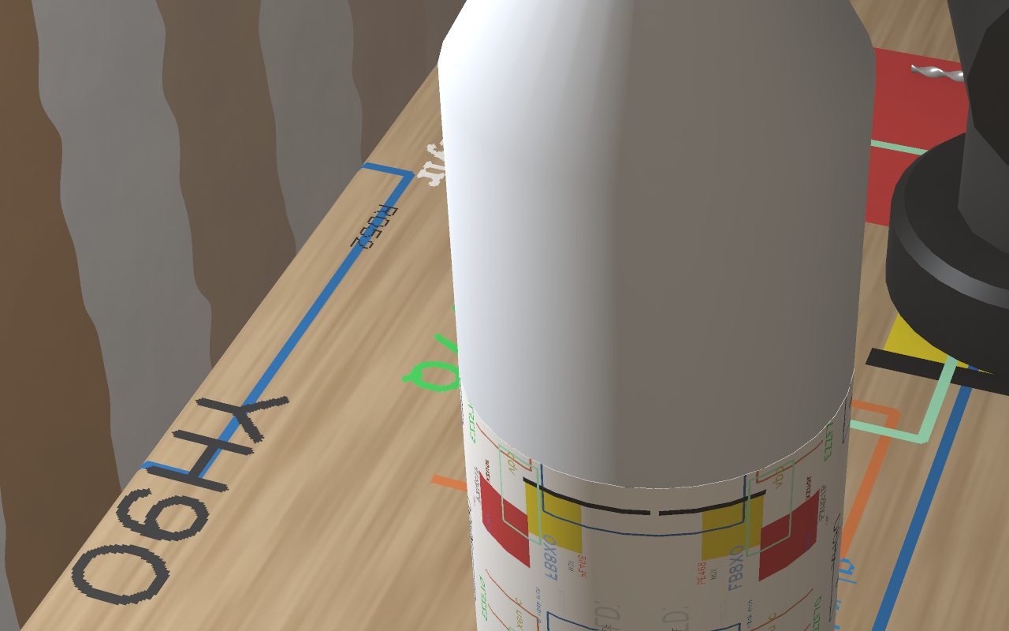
Does the point at x=992, y=184 lie beyond 20 in of the camera? Write 1 for yes and 0 for no.
1
Say the depth of the point at x=131, y=484. Measure in inches.
Around 28.0 in
checking depth order, the point at x=932, y=431 or the point at x=805, y=371 nearer the camera?
The point at x=805, y=371
Along the viewing direction, how far away is the point at x=346, y=53? Measure in inches.
Around 60.0 in
